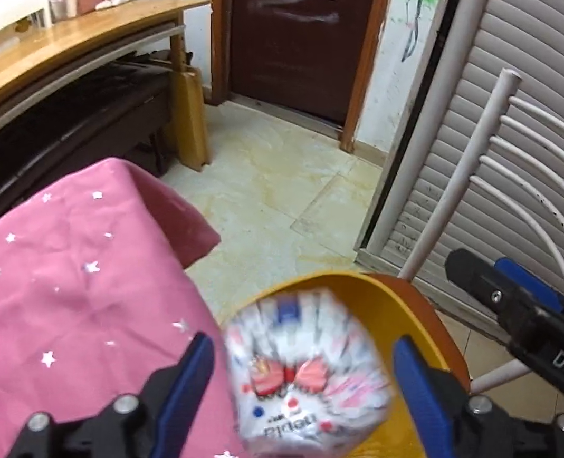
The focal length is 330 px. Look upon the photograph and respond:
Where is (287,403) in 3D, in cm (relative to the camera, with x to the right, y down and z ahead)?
(0.1, 5.7, 9.6)

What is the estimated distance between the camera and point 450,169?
714 mm

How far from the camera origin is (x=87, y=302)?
17.3 cm

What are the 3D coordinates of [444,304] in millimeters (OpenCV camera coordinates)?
(555, 251, 993)

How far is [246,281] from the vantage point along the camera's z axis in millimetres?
1061

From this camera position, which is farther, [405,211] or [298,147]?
[298,147]

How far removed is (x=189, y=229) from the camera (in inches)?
15.12

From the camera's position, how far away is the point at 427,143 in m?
0.703

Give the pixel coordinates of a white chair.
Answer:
[534, 167]

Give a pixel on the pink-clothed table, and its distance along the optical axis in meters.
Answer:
(61,299), 0.172 meters

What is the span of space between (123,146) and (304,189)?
748 millimetres

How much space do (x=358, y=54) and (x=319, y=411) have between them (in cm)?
153.6

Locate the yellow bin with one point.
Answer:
[403, 299]

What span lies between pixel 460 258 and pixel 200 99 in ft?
4.088

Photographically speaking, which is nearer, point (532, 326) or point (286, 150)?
point (532, 326)

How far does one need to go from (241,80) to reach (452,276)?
1851 millimetres

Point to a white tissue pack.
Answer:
(306, 378)

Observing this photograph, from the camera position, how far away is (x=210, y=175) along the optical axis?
1.392m

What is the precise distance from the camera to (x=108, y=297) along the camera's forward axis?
0.176 meters

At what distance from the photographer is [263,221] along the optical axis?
1241 millimetres

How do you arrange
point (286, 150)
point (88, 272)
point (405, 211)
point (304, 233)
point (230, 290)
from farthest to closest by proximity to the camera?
point (286, 150) > point (304, 233) > point (230, 290) > point (405, 211) > point (88, 272)
